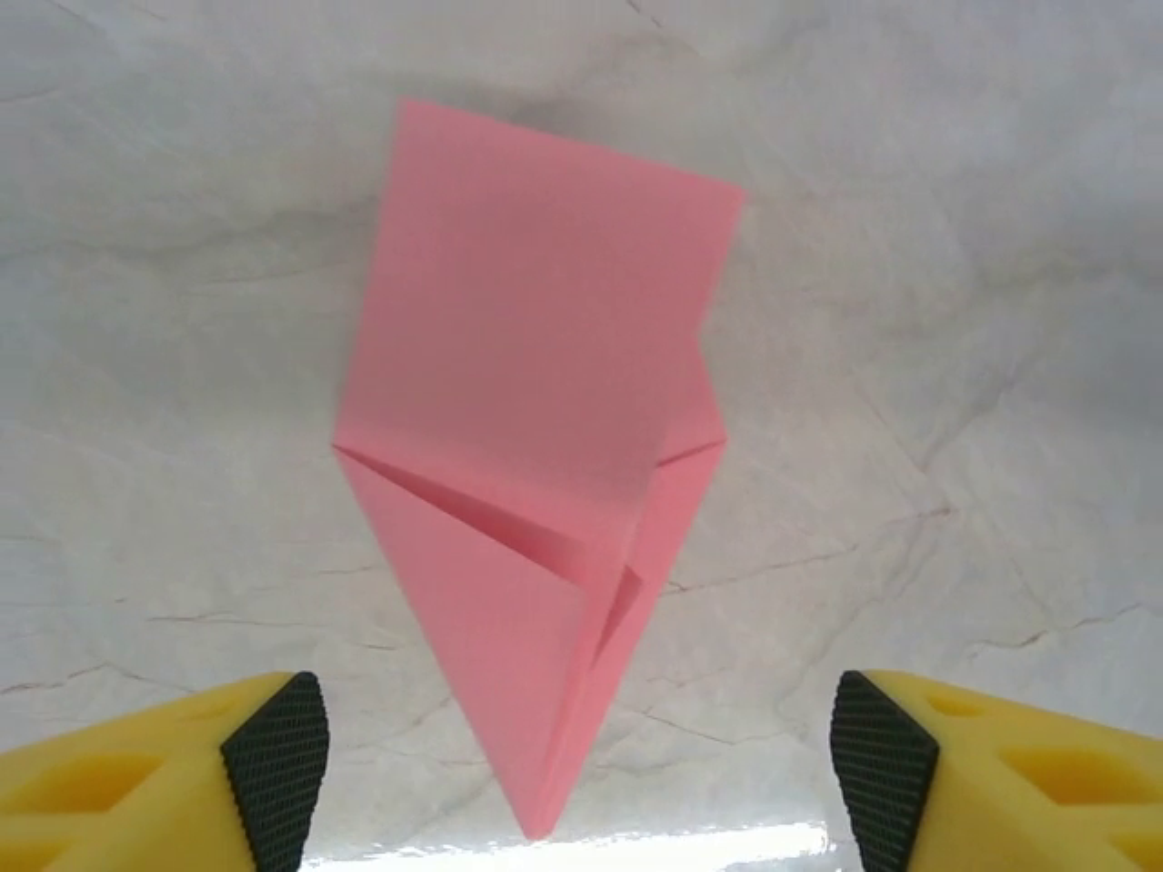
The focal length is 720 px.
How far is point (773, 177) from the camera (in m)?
0.240
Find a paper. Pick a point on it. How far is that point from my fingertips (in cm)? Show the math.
Where the fingertips would meet: pixel (577, 708), depth ≈ 9.3 cm
Paper: pixel (531, 435), depth ≈ 21.6 cm
Ahead = object depth − fingertip depth = 21.6 − 9.3 = 12.3 cm
Right of the fingertips ≈ -1.3 cm
Down from the fingertips ≈ -3.6 cm
Distance = √(ahead² + right² + down²) = √(12.3² + (-1.3)² + (-3.6)²) = 12.9 cm
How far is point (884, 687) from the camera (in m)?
0.081
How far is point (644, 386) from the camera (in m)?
0.222
